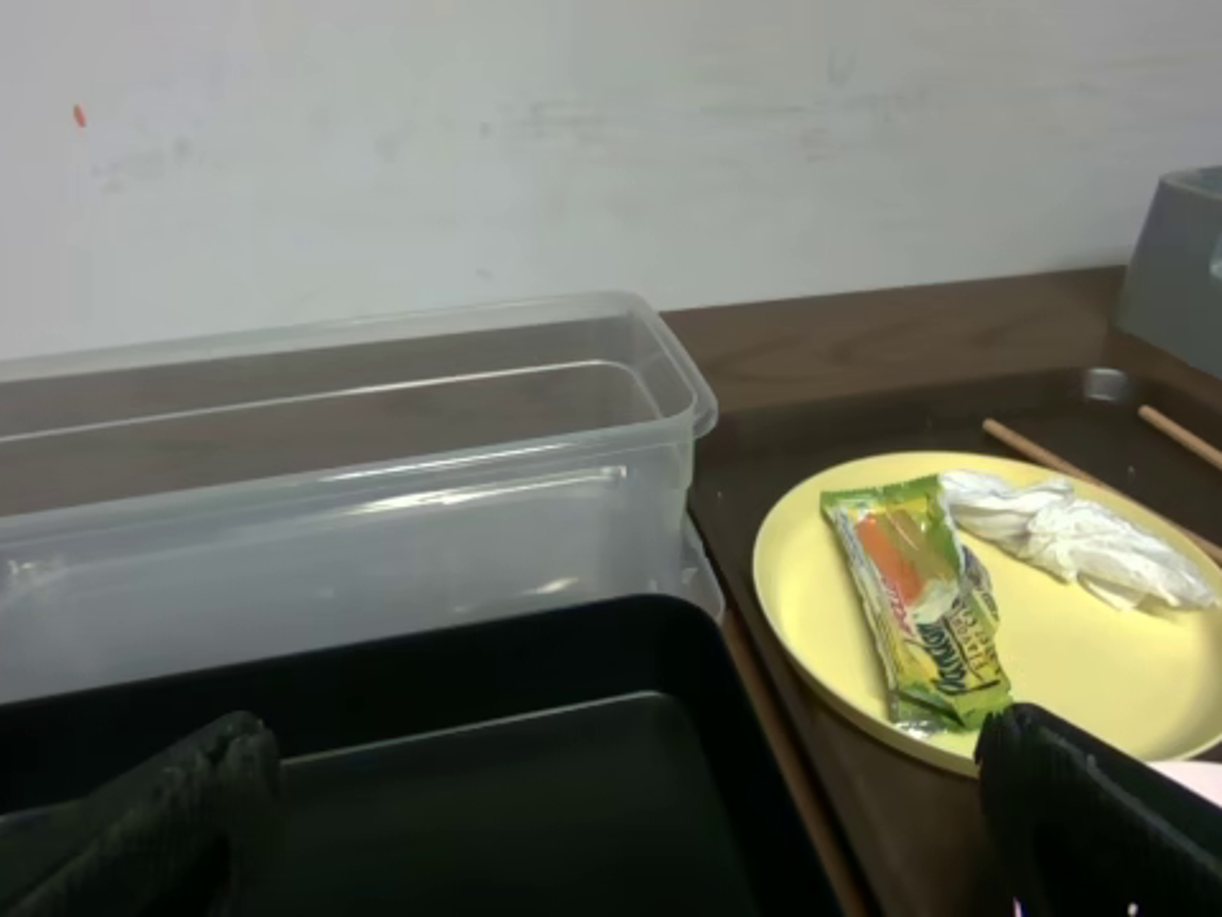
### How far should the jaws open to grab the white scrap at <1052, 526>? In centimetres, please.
Roughly 3.3 cm

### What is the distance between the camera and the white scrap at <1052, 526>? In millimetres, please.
Roughly 340 mm

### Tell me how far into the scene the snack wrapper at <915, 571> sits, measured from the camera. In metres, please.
Roughly 0.348 m

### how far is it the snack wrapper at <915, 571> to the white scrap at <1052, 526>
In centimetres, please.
Roughly 5.9 cm

